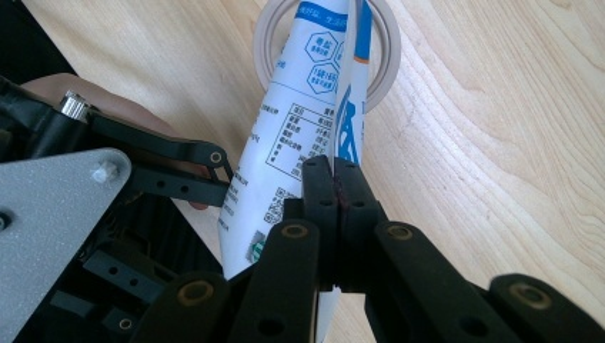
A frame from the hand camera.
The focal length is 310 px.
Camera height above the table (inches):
10.2
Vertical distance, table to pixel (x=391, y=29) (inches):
3.6
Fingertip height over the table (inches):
5.9
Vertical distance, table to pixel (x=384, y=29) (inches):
3.6
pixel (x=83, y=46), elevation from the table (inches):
0.0
